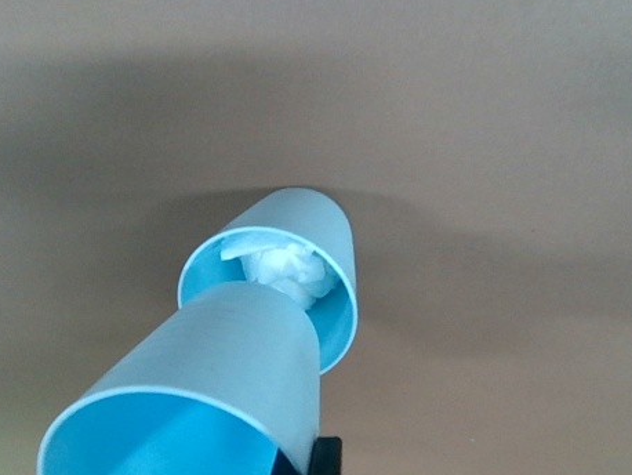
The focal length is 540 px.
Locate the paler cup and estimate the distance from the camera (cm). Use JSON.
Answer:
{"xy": [316, 232], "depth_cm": 22.5}

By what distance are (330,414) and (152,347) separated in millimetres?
215

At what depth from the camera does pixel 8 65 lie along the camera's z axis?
0.287 metres

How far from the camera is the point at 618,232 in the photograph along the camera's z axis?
27.0cm

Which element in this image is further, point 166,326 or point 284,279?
point 284,279

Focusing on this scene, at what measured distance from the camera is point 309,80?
26.6 centimetres

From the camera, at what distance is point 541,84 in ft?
0.819

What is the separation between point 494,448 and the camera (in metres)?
0.338

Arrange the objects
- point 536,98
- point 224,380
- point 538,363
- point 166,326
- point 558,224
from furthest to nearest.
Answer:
point 538,363 → point 558,224 → point 536,98 → point 166,326 → point 224,380

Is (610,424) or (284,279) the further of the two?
(610,424)

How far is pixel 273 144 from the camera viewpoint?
0.920 ft

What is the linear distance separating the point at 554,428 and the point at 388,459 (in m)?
0.110

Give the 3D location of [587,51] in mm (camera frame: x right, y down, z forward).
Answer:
(124, -85, 241)

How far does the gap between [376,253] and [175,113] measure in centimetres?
12.8

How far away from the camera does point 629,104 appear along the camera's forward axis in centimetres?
24.6

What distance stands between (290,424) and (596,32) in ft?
0.712

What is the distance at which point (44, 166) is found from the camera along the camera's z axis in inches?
12.05

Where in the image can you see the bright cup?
(199,403)

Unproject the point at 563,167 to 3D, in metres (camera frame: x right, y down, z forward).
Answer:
(0.124, -0.035, 0.262)
